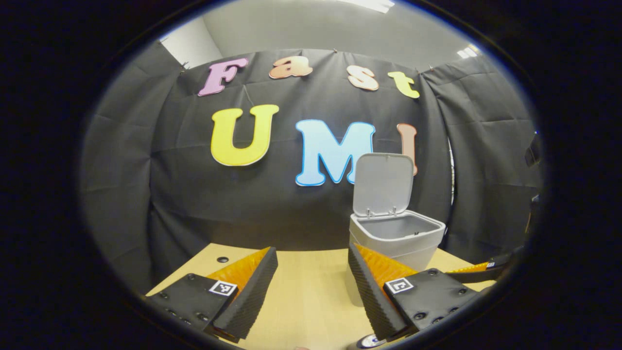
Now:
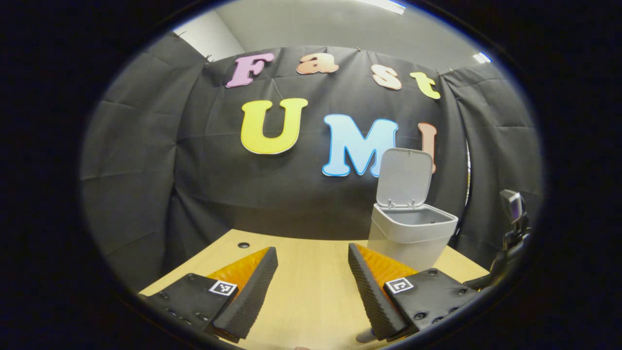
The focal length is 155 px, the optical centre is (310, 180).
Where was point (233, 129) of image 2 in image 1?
[203, 140]
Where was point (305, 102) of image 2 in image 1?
[276, 108]
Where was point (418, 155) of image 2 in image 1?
[397, 158]
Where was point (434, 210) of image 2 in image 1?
[417, 217]
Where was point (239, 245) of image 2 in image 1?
[218, 259]
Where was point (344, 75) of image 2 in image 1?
[318, 78]
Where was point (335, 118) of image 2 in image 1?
[308, 124]
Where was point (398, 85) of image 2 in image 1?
[375, 86]
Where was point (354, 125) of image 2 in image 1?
[328, 130]
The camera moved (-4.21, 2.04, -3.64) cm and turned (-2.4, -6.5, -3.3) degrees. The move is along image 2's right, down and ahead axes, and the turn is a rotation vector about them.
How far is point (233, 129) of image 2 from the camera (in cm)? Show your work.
Match in image 1: (203, 140)
Lens distortion: too large to triangulate
Depth by eye ≈ 75.6 cm
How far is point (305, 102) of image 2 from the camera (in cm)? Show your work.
Match in image 1: (276, 108)
Lens distortion: too large to triangulate
Depth by eye ≈ 74.3 cm
